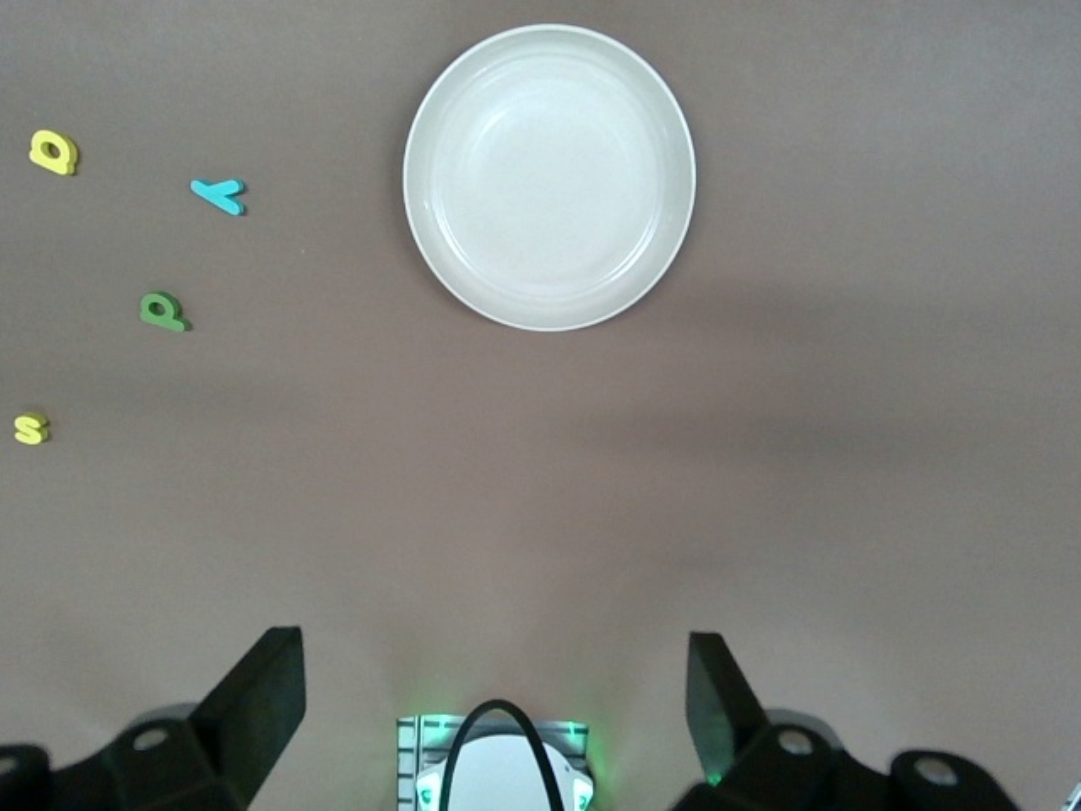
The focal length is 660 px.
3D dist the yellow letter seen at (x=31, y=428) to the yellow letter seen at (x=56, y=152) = 21.7 cm.
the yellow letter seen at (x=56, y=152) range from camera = 44.3 cm.
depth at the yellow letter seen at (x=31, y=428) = 51.5 cm.
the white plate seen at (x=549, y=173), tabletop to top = 2.0 cm.
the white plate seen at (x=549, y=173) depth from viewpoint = 45.6 cm.
